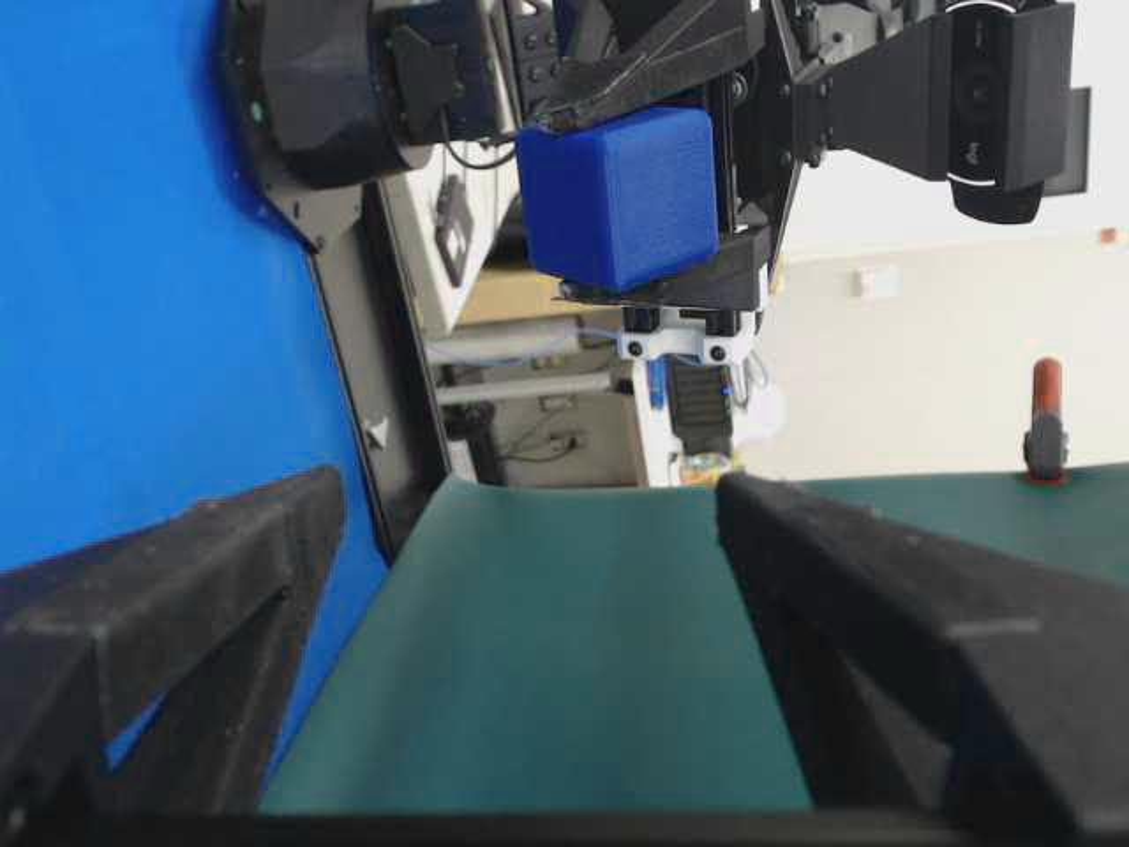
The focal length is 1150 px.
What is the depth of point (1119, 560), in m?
0.776
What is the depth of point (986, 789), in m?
0.092
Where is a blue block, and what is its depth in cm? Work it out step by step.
Position in the image: (618, 194)
Opposite edges: (524, 212), (715, 192)
Size in the image = sqrt((715 - 524)^2 + (212 - 192)^2) = 192 px
Real size: about 5.2 cm
Depth = focal length * real size / size in the image = 1150 * 5.2 / 192 = 31.1 cm
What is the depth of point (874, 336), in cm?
314.2
